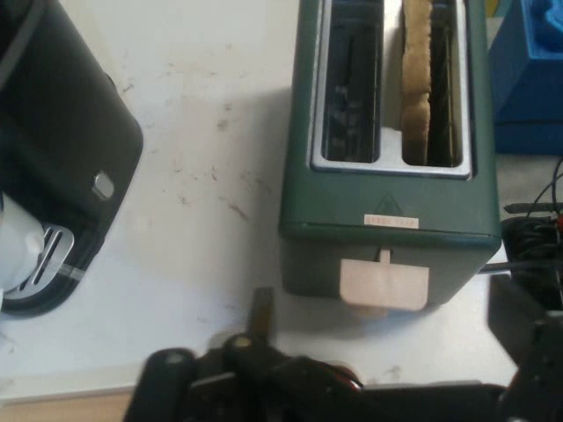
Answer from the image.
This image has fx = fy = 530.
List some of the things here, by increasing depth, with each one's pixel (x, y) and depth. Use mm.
1. bread slice: [416, 81]; 294 mm
2. green toaster: [360, 224]; 298 mm
3. black coffee machine: [70, 148]; 390 mm
4. white cup: [21, 235]; 405 mm
5. blue plastic box: [526, 54]; 822 mm

